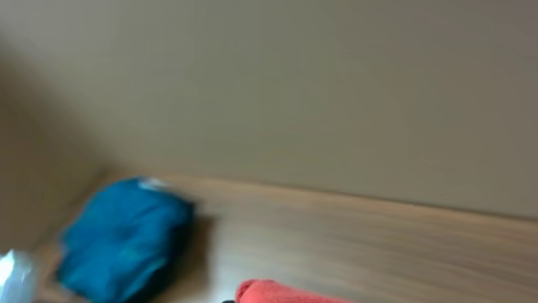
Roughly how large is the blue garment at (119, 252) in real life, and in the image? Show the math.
True span ≈ 23.8 cm
Edges: (92, 301), (156, 187)
Span in pixels = √((156 - 92)² + (301 - 187)²) = 131 px
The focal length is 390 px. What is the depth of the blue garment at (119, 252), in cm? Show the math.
Distance = focal length × true span / span in pixels = 390 × 23.8 / 131 = 70.9 cm
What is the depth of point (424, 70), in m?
0.459
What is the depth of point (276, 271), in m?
0.669
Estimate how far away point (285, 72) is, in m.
0.562
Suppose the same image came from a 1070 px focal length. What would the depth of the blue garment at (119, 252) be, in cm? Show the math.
Distance = focal length × true span / span in pixels = 1070 × 23.8 / 131 = 194.4 cm
